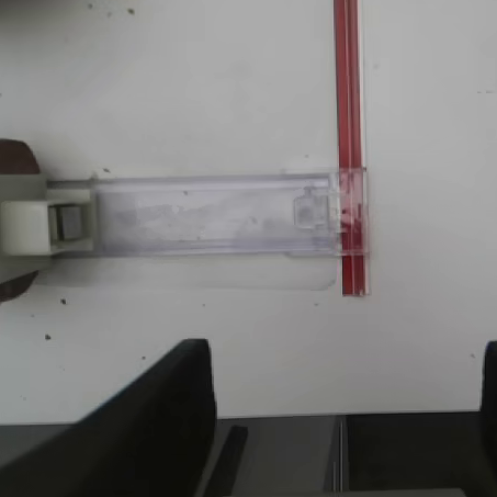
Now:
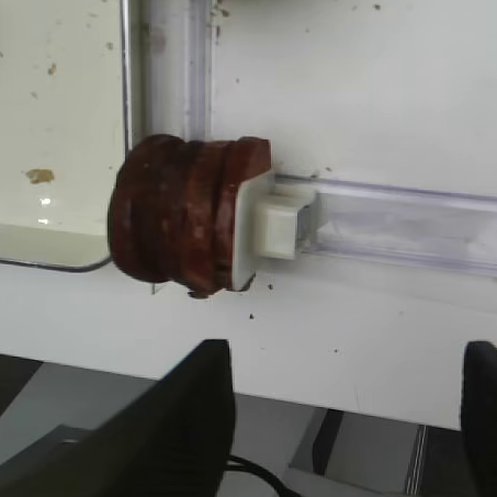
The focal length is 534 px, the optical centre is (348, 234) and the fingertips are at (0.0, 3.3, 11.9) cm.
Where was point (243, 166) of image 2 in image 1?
out of view
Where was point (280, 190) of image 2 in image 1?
[51, 194]
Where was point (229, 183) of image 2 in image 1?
out of view
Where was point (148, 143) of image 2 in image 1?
out of view
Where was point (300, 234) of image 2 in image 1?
[67, 232]
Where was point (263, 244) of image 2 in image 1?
[13, 242]
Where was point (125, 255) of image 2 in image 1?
out of view
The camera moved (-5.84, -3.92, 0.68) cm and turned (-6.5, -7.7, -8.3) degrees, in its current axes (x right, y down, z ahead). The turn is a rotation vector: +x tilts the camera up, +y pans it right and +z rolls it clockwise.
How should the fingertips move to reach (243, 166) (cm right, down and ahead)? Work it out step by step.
Match in image 1: out of view, so can't triangulate
Depth by eye ≈ 18.8 cm
Right of the camera = (x − centre x) × depth / focal length = (243 − 348) × 18.8 / 534 = -3.7 cm
Down from the camera = (y − centre y) × depth / focal length = (166 − 234) × 18.8 / 534 = -2.4 cm
From the fingertips = (right, down, depth) − fingertips = (-3.7, -2.4, 18.8) − (0.0, 3.3, 11.9) = (-3.7, -5.7, 6.9) cm
Between the fingers? no
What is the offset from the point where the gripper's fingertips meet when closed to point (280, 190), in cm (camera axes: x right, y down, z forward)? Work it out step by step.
Match in image 1: (51, 194)
Lens distortion: small
With the camera's turn undone = (51, 194) rotated by (6.5, 7.7, 8.3) degrees = (147, 101)
Parallax in x = 147 − 280 = -133 px
Pixels from centre = 147 − 348 = -201 px
Depth = (focal length × move right − pixels from centre × move ahead) / parallax = (534 × (-5.84) − (-201) × 0.68) / (-133) = (-3118.56 − (-136.68)) / (-133) = -2981.88 / (-133) = 22.4 cm
Right of the camera = (x − centre x) × depth / focal length = (280 − 348) × 22.4 / 534 = -2.9 cm
Down from the camera = (y − centre y) × depth / focal length = (190 − 234) × 22.4 / 534 = -1.8 cm
From the fingertips = (right, down, depth) − fingertips = (-2.9, -1.8, 22.4) − (0.0, 3.3, 11.9) = (-2.9, -5.1, 10.5) cm
Between the fingers? no
